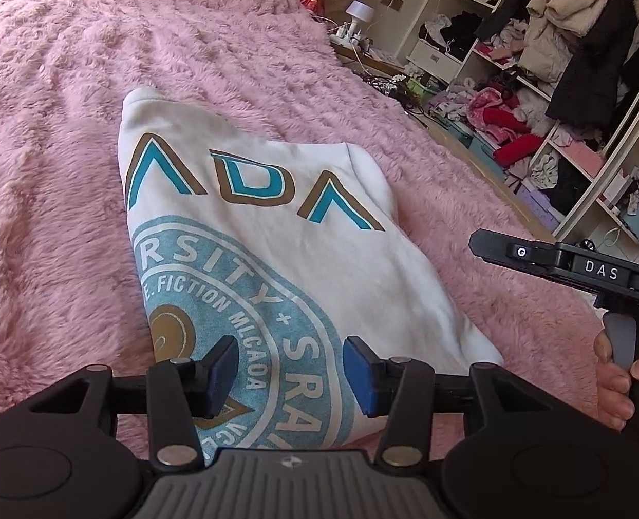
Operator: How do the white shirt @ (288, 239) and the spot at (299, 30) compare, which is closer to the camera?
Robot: The white shirt @ (288, 239)
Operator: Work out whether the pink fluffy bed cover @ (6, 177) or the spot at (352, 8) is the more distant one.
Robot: The spot at (352, 8)
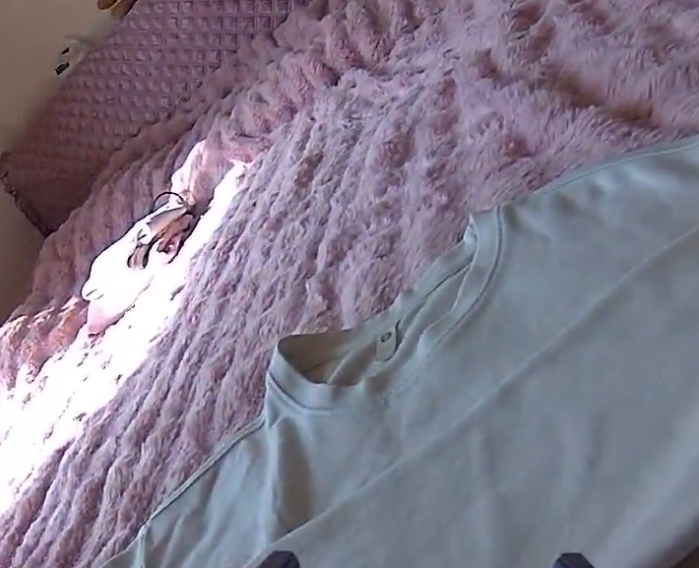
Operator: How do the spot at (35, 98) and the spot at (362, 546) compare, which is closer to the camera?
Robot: The spot at (362, 546)
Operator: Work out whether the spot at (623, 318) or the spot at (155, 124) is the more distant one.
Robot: The spot at (155, 124)
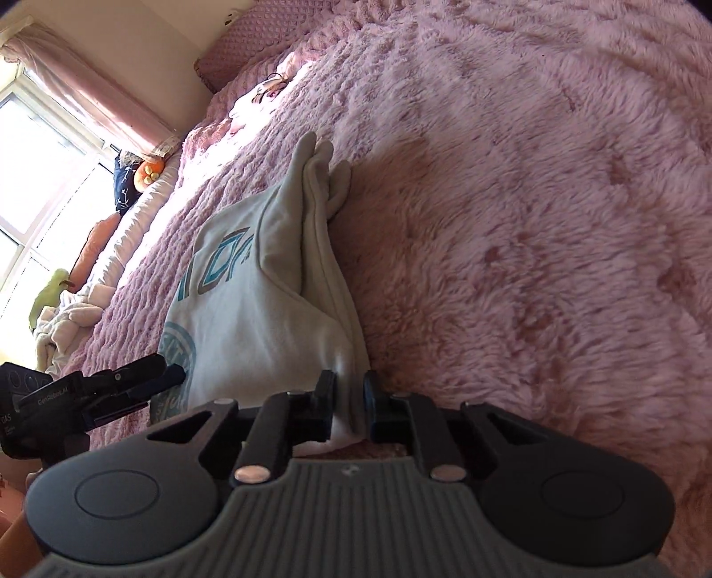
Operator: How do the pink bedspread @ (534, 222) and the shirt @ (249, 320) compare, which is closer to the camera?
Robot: The pink bedspread
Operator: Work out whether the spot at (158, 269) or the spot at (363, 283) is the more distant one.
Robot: The spot at (158, 269)
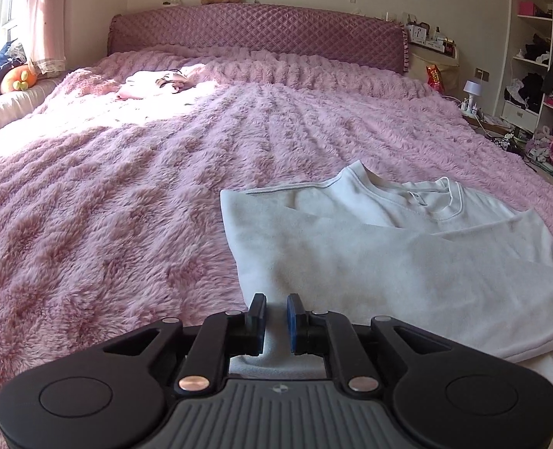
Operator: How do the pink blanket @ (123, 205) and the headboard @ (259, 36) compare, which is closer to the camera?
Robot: The pink blanket
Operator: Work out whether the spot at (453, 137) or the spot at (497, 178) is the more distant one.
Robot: The spot at (453, 137)
